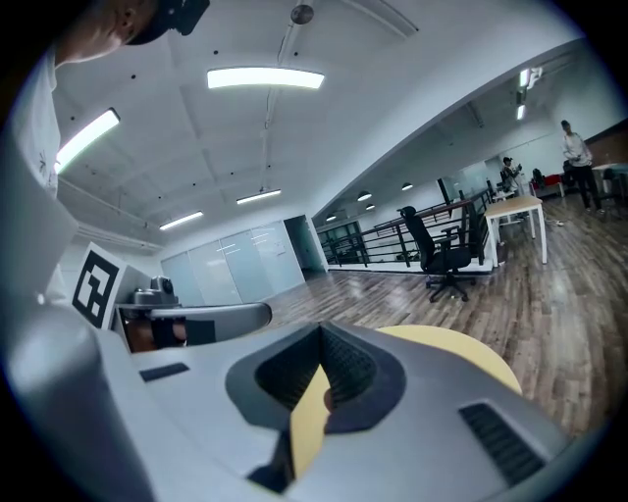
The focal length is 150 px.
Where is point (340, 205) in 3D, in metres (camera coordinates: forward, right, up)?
(5.500, 0.890, 1.663)

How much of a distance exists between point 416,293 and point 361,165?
98.62 inches

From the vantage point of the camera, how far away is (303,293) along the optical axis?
3836 mm

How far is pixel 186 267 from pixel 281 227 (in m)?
3.407

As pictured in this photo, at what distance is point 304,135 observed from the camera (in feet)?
10.234

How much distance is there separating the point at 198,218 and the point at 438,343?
582.7 cm

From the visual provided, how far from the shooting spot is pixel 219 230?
4274mm

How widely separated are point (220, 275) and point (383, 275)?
4.642 metres

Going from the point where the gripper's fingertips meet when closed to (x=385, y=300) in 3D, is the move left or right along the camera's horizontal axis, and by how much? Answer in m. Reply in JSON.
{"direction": "right", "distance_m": 0.988}

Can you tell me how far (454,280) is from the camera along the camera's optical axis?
1.368m

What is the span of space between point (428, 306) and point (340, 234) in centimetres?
423.4

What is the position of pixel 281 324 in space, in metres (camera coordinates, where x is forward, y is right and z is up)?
(2.483, -0.664, -1.368)

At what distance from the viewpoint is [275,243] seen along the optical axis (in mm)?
4865

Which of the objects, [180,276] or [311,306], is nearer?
[311,306]

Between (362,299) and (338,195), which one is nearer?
(362,299)

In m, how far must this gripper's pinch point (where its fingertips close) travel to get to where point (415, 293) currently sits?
2.252

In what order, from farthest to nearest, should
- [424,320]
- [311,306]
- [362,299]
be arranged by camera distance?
[311,306], [362,299], [424,320]

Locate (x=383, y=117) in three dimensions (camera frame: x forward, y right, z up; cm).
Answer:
(182.6, 106.7, 215.2)

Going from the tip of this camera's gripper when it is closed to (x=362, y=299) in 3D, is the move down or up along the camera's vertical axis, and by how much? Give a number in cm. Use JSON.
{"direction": "down", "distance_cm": 78.7}

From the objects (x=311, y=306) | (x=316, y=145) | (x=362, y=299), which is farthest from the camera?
(x=316, y=145)

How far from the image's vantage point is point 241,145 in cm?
280.1

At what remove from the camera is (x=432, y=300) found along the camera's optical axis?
1.443 meters

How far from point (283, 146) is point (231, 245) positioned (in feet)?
10.914

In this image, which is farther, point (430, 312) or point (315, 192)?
point (315, 192)

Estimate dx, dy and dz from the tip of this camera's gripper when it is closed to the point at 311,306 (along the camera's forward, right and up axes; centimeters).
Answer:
(271.9, -11.5, -109.0)

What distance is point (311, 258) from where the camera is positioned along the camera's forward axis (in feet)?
18.424

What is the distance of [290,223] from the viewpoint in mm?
5448
